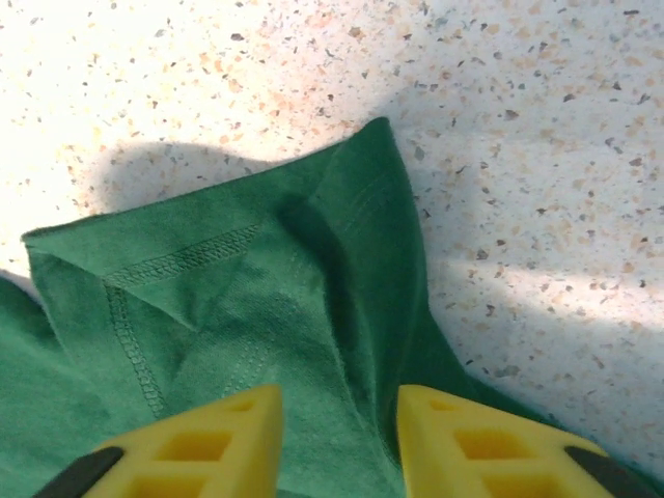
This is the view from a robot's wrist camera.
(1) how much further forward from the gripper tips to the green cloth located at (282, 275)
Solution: 4.0 cm.
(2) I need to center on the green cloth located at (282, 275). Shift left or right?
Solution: Left.
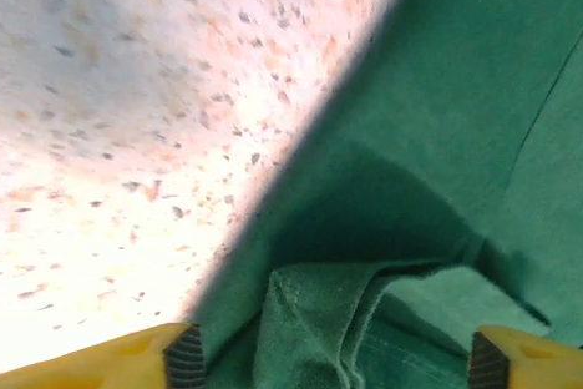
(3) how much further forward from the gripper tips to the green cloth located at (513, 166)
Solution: 10.3 cm.
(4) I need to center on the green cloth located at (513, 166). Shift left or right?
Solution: Right.
